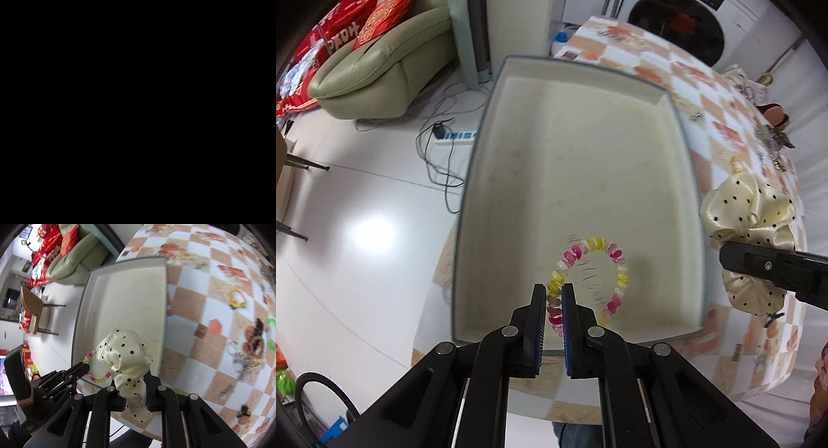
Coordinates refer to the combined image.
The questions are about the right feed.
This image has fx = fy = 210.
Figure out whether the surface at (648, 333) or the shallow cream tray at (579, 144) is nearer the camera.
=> The surface at (648, 333), by the look of it.
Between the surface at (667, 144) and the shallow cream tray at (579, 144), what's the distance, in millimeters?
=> My estimate is 110 millimeters.
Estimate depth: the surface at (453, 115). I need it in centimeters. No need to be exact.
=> Its depth is about 80 centimeters.
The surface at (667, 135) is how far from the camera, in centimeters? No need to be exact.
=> I'd estimate 21 centimeters.
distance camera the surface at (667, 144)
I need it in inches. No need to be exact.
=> Maybe 8 inches.
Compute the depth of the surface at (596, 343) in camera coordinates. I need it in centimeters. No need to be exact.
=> It's 7 centimeters away.
